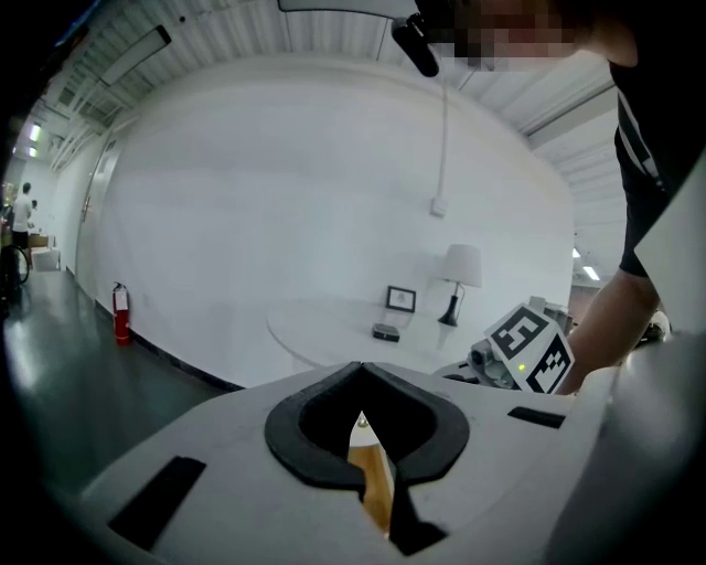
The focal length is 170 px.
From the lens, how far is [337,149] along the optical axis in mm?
746

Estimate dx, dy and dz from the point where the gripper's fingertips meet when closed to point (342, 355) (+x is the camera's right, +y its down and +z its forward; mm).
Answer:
(-32, 75, 160)

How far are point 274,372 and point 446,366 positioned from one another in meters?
0.896

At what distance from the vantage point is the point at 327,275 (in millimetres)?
783

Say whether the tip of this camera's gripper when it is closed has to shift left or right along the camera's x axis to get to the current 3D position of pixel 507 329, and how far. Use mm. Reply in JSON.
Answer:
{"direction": "right", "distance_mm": 157}

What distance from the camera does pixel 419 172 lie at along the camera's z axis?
2.617 feet

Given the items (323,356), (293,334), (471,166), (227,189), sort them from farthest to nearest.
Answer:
1. (471,166)
2. (227,189)
3. (293,334)
4. (323,356)

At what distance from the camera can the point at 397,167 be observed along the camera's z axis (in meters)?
0.784

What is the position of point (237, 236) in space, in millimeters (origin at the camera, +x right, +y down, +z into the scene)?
(-601, -222, 726)

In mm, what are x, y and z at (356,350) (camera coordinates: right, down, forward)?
(0, 133, 304)

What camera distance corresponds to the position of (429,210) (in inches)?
32.15

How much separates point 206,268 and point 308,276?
0.577 m

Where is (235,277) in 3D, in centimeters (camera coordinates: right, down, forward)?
(-61.4, -1.5, 73.8)

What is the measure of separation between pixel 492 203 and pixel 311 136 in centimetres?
117.5

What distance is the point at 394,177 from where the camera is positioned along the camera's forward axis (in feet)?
2.578

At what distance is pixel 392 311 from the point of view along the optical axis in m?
0.732

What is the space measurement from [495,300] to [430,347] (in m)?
0.881

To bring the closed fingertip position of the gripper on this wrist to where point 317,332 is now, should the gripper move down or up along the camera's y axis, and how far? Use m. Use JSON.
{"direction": "down", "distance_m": 0.058}

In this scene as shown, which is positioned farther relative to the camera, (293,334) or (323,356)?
(293,334)

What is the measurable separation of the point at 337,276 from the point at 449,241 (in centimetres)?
63.7

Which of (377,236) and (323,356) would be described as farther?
(377,236)

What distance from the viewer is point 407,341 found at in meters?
0.399

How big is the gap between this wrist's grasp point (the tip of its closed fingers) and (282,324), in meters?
0.279

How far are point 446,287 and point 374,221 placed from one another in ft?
1.720

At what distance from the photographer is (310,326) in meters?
0.369

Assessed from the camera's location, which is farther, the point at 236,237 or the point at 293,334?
the point at 236,237

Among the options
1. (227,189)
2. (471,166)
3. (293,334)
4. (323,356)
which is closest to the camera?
(323,356)
